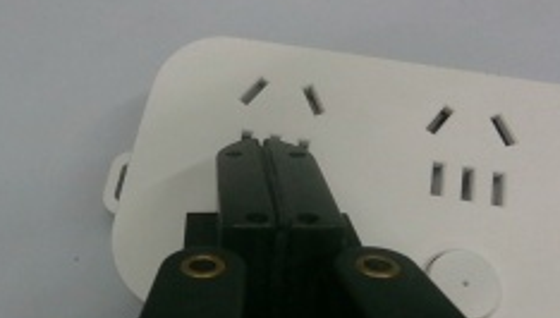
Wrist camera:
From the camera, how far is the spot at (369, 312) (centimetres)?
6.7 cm.
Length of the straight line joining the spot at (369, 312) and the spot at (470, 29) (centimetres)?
13.0 cm.
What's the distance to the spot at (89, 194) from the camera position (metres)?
0.142 m.
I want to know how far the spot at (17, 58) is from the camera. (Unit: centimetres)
16.2 cm.
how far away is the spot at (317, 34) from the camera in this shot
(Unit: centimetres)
17.0 cm.
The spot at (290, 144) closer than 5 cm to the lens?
Nope.
